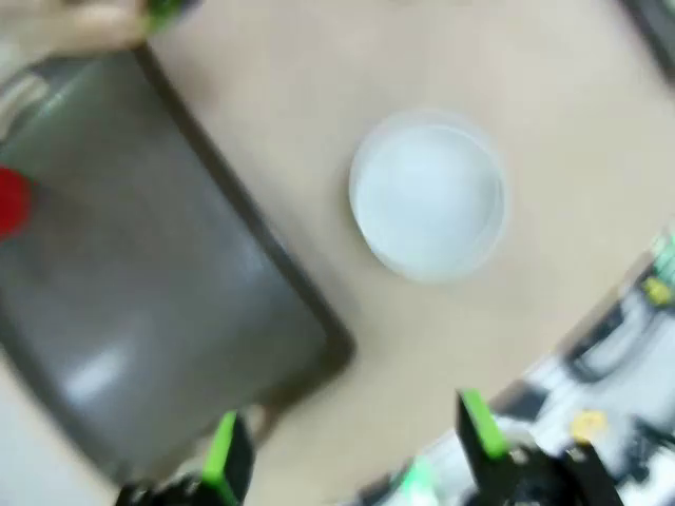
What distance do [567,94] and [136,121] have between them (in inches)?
16.64

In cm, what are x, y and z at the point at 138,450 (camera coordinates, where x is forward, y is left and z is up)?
(28.5, 17.1, -17.0)

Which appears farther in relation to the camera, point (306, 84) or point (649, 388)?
point (649, 388)

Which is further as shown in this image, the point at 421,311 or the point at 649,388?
the point at 649,388

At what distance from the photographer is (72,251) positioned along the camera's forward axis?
0.835 feet

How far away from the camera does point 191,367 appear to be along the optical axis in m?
0.286

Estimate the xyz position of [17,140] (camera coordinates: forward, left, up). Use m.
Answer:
(0.234, 0.263, 0.102)

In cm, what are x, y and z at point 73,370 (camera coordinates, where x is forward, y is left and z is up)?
(26.3, 21.5, -9.2)

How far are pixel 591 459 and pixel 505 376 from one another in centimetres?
31.0

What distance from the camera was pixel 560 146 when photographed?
0.337 metres

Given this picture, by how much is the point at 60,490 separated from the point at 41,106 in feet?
1.239

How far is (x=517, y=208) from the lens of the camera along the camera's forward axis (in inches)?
13.15

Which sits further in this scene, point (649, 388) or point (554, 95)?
point (649, 388)

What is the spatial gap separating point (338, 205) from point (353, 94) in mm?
92

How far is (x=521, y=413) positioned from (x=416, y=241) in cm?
40.1

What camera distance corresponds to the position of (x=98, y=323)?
0.867 feet

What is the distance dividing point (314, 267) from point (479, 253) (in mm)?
152

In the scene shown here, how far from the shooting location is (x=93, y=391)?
0.269 metres

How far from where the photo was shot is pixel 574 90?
1.095ft

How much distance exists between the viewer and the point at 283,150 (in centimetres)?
28.4

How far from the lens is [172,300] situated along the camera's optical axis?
0.911 feet
